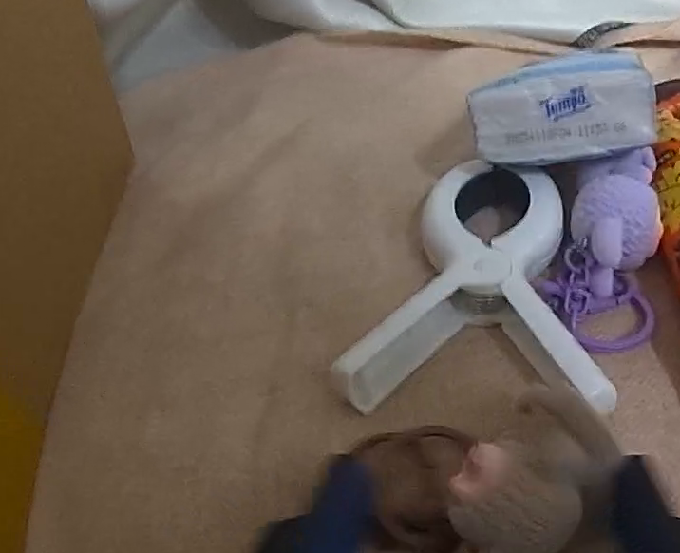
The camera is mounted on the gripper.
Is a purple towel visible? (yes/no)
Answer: No
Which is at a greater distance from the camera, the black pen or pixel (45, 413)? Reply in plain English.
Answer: I don't see a black pen.
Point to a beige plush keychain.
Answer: (518, 511)
